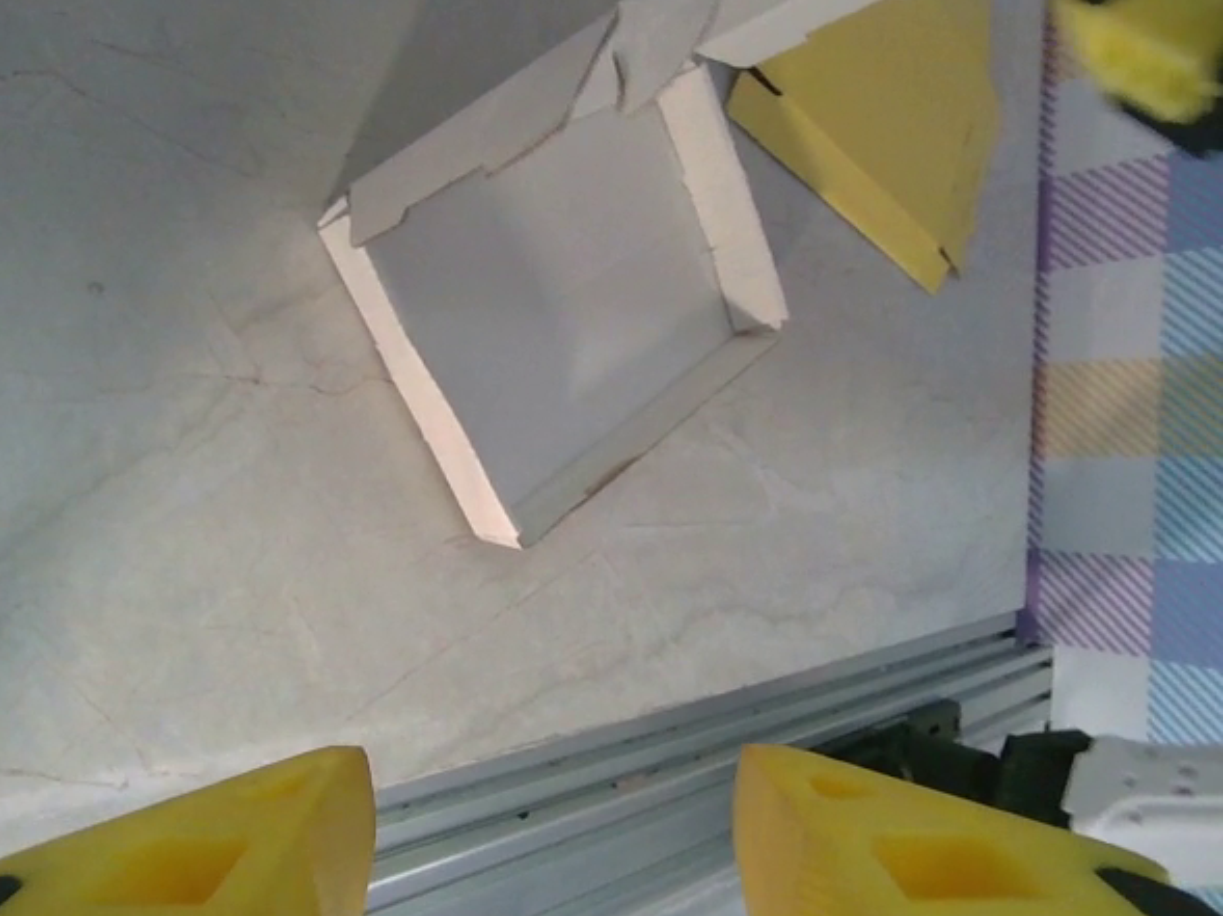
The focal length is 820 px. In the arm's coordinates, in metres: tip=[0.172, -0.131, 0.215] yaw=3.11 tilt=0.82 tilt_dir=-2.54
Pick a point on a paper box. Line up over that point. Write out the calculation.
Paper box: pixel (555, 264)
Spot straight below the gripper: (109, 594)
Offset right in the image ≈ 0.175 m
Offset up in the image ≈ 0.127 m
Image right, in the arm's axes = (cos(yaw), sin(yaw)) = (cos(3.11), sin(3.11)) = (-1.000, 0.032)
Image up, in the arm's axes = (-sin(yaw), cos(yaw)) = (-0.032, -1.000)
Move = offset right × image right + offset up × image up = 0.175 × (-1.000, 0.032) + 0.127 × (-0.032, -1.000) = (-0.179, -0.121) m
New position = tip + move = (0.172, -0.131) + (-0.179, -0.121) = (-0.007, -0.252) m
Distance to move = √((-0.179)² + (-0.121)²) = 0.216 m
Lined up already (within 0.02 m)? 0.216 ≥ 0.02, so no
